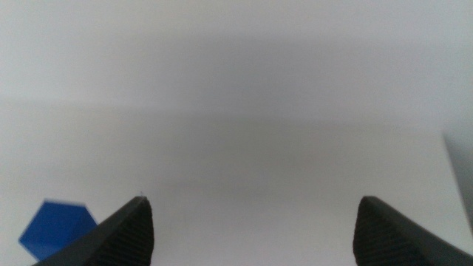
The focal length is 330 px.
Prompt: Approach-axis distance from fingertips to the blue cube, please. (in cm) Return JSON.
Response: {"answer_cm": 19.7}

Prompt: lateral offset of the blue cube from the gripper fingers? (in cm) Return JSON. Use signs: + is right.
Response: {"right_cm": -18.8}

